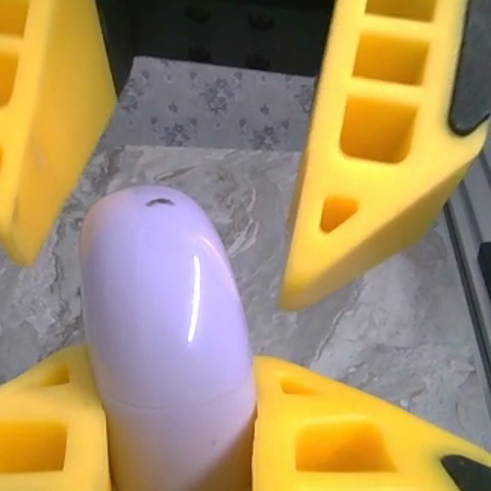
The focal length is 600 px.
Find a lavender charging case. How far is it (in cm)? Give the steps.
Location: (167, 367)
Edges: (93, 371), (247, 340)
Size in pixels = √((247 - 93)² + (371 - 340)²) = 157 px
Actual size ≈ 1.9 cm
Depth = focal length · actual size / size in pixels = 600 · 1.9 / 157 = 7.3 cm
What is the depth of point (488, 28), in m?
0.09
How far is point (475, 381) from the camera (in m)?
0.42
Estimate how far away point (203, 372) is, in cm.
6.8
